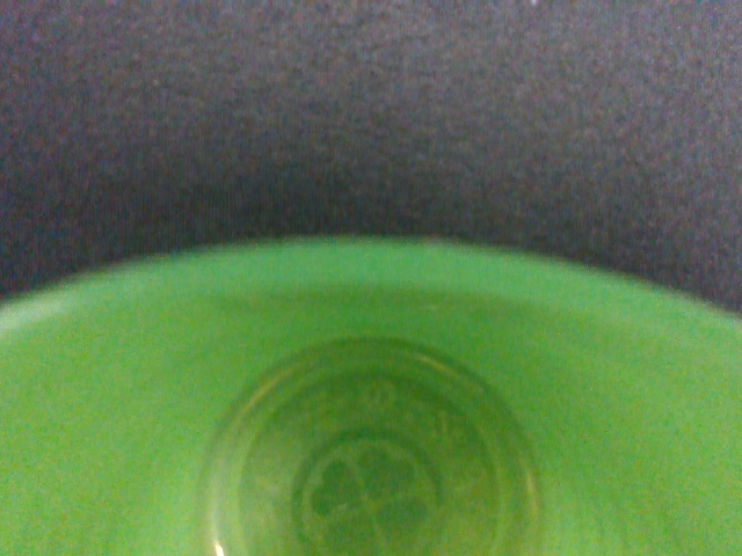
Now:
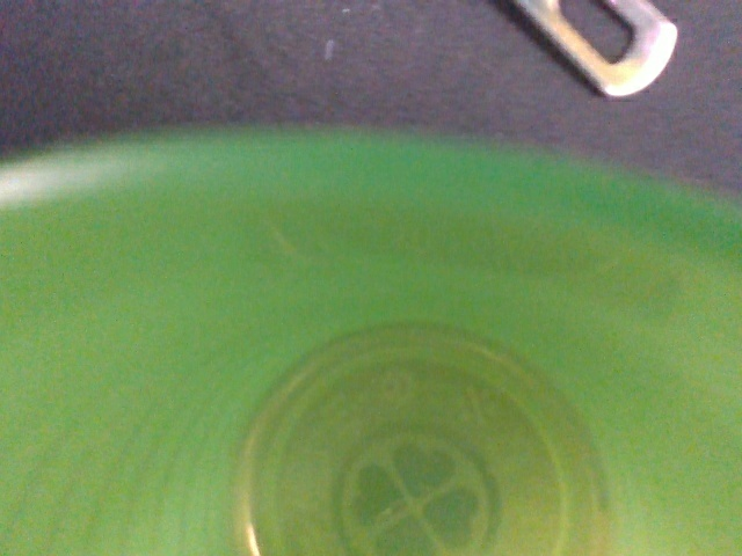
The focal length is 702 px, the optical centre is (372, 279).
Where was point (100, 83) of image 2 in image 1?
[151, 85]
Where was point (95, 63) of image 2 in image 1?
[139, 50]
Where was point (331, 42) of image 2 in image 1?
out of view
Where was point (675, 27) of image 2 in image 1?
out of view
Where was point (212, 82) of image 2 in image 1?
[345, 64]
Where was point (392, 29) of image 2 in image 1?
out of view
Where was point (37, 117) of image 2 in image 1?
[48, 154]
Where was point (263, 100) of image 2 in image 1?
[437, 84]
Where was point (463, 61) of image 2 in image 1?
out of view
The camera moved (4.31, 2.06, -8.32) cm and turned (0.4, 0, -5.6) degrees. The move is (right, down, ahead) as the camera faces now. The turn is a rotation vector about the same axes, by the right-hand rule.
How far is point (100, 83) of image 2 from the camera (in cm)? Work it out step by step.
In image 1: (151, 85)
Lens distortion: small
Without the rotation = (151, 85) rotated by (-0.4, 0, 5.6) degrees = (171, 70)
Parallax in x = 171 - 100 = 71 px
Pixels from centre = 171 - 372 = -201 px
Depth = (focal length * move right - pixels from centre * move ahead) / parallax = (702 * 4.31 - (-201) * (-8.32)) / 71 = (3025.62 - 1672.32) / 71 = 1353.3 / 71 = 19.1 cm
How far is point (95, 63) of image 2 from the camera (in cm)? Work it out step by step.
In image 1: (139, 50)
Lens distortion: small
Without the rotation = (139, 50) rotated by (-0.4, 0, 5.6) degrees = (163, 34)
Parallax in x = 163 - 95 = 68 px
Pixels from centre = 163 - 372 = -209 px
Depth = (focal length * move right - pixels from centre * move ahead) / parallax = (702 * 4.31 - (-209) * (-8.32)) / 68 = (3025.62 - 1738.88) / 68 = 1286.74 / 68 = 18.9 cm
